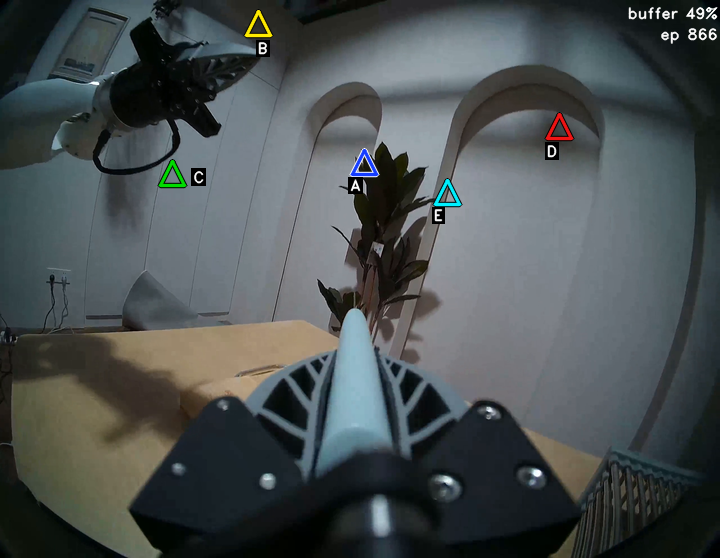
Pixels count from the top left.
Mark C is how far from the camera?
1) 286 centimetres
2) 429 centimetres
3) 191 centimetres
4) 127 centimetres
3)
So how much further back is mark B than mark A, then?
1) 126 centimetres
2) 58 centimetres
2)
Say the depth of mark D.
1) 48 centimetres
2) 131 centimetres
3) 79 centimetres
2)
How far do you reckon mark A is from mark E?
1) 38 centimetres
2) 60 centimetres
2)
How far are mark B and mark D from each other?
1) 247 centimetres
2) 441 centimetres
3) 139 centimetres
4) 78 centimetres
1)
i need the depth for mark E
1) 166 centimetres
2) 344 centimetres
1)
